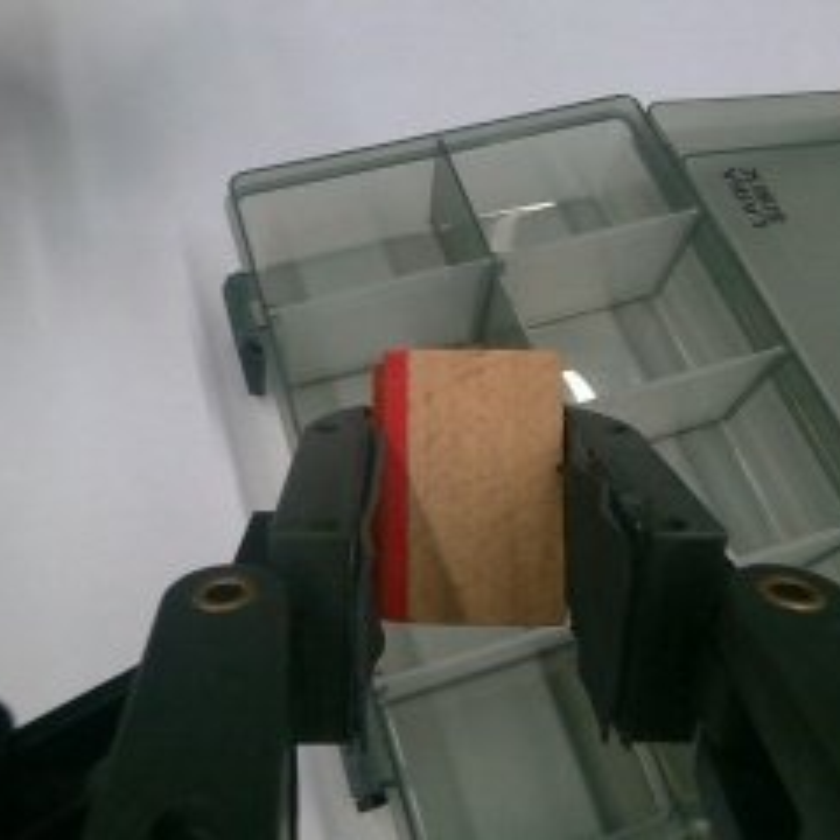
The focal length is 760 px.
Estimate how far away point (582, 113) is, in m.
0.235
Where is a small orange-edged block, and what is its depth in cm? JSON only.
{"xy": [467, 404], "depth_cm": 8.5}
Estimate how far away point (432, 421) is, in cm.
8.5
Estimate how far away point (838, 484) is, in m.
0.187
